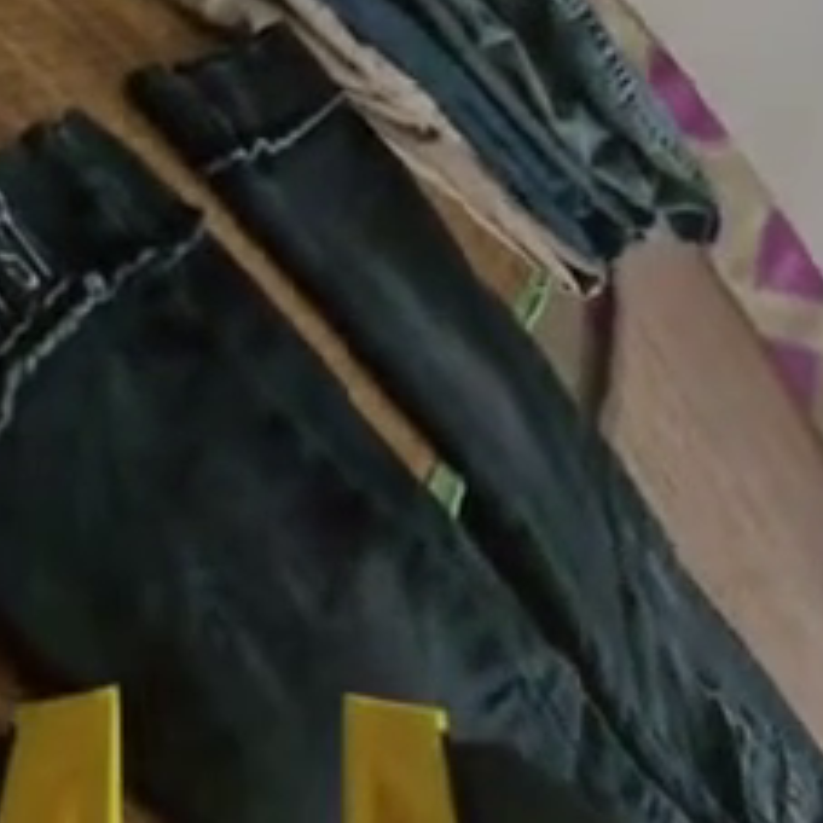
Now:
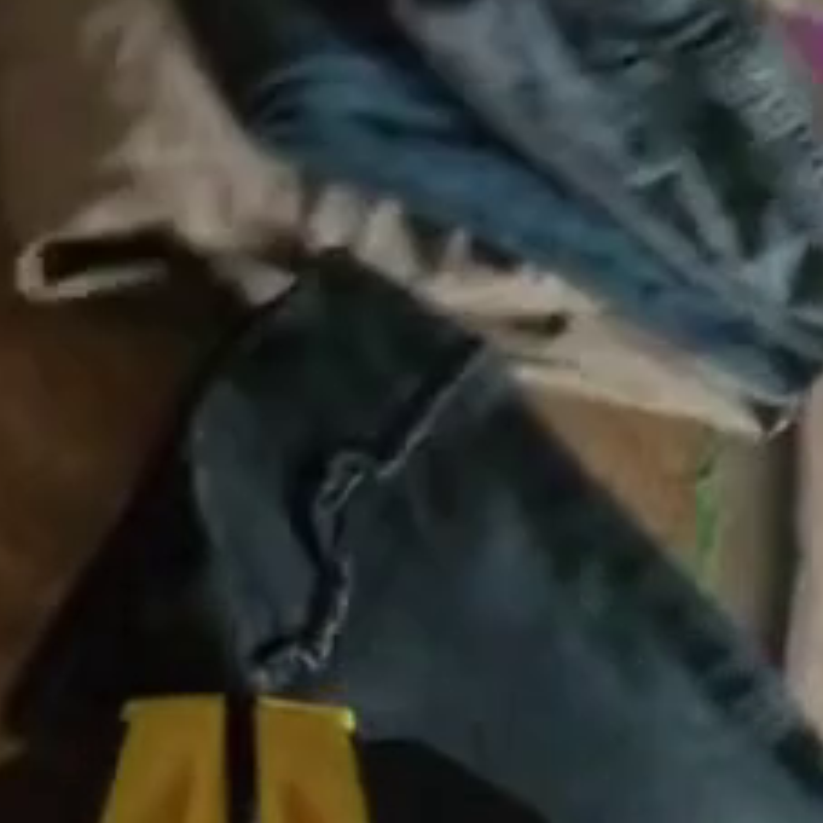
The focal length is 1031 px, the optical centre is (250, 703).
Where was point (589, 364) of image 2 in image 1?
[454, 175]
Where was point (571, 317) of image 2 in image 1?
[441, 133]
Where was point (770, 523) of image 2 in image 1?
[592, 380]
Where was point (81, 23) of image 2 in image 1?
out of view
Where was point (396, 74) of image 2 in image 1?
out of view
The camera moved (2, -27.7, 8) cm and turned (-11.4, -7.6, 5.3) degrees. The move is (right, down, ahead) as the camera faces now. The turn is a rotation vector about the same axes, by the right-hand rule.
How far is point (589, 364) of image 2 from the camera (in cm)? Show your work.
In image 1: (454, 175)
Lens distortion: too large to triangulate
Depth by eye ~ 36.2 cm
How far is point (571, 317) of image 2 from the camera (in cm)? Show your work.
In image 1: (441, 133)
Lens distortion: too large to triangulate
Depth by eye ~ 34.3 cm
